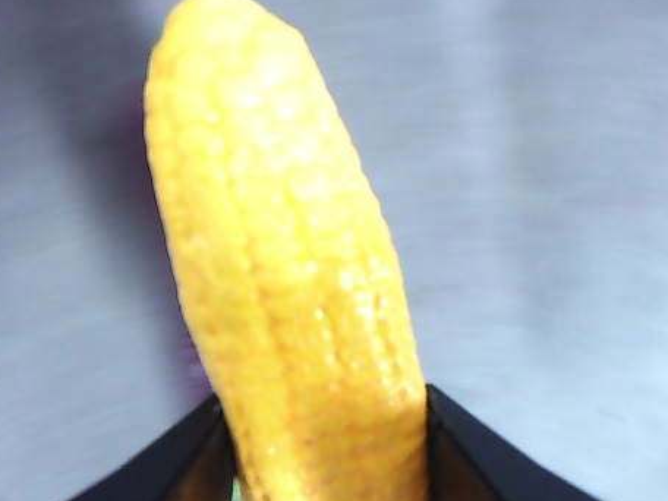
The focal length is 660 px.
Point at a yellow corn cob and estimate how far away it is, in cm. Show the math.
Position in the image: (290, 279)
Opposite edges: (193, 335), (401, 288)
Apparent span = √((401 - 193)² + (335 - 288)²) = 213 px
Real span ≈ 5.6 cm
Distance = focal length · real span / apparent span = 660 · 5.6 / 213 = 17.4 cm
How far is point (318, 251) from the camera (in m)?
0.16
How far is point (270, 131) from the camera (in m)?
0.16
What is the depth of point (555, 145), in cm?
37.1
